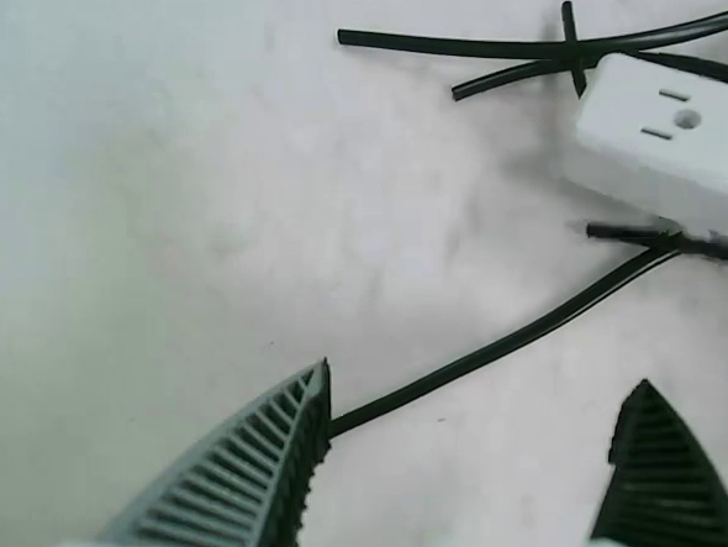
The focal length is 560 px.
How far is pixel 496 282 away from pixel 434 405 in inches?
1.64

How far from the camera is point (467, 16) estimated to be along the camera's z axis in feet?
0.61

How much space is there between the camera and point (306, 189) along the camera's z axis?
184 millimetres

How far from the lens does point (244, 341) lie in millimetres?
177

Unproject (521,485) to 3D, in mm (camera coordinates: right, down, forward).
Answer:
(45, 60, 158)

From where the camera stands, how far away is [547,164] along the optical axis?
0.17 metres

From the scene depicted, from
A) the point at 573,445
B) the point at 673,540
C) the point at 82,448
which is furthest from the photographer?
the point at 82,448

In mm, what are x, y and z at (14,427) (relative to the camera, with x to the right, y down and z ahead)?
(-115, 51, 184)

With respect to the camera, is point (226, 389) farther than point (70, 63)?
No

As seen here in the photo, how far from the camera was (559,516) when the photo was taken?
0.15m

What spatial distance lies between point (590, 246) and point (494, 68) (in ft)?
0.21

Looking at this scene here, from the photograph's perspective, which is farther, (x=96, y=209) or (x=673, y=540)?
(x=96, y=209)

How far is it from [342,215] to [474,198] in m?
0.04

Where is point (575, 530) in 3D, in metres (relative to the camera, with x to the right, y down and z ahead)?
(0.058, 0.071, 0.154)

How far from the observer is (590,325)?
16.3 cm

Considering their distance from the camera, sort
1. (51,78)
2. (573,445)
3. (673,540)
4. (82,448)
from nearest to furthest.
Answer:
(673,540) → (573,445) → (82,448) → (51,78)

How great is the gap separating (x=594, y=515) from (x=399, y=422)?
58 mm

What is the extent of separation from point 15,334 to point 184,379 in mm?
64

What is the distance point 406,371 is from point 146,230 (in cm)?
10.0

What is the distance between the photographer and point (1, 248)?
7.73 inches

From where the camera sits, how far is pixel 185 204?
18.9 centimetres

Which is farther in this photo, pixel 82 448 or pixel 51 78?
pixel 51 78

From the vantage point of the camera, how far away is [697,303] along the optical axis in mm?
160
